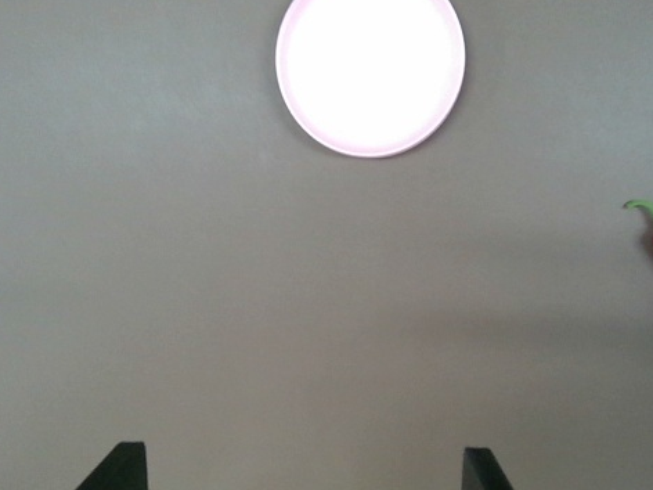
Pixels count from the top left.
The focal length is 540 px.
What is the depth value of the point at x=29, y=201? 64.2 cm.
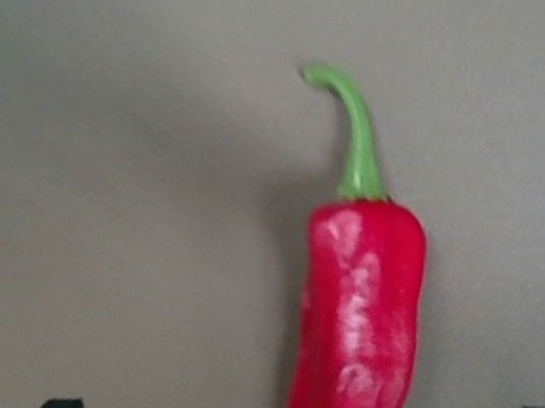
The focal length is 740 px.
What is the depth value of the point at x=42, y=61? 26.1 cm.
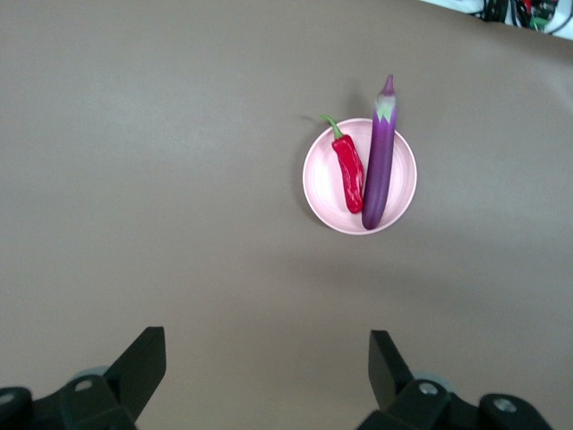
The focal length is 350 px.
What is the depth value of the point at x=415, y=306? 65.9 cm.
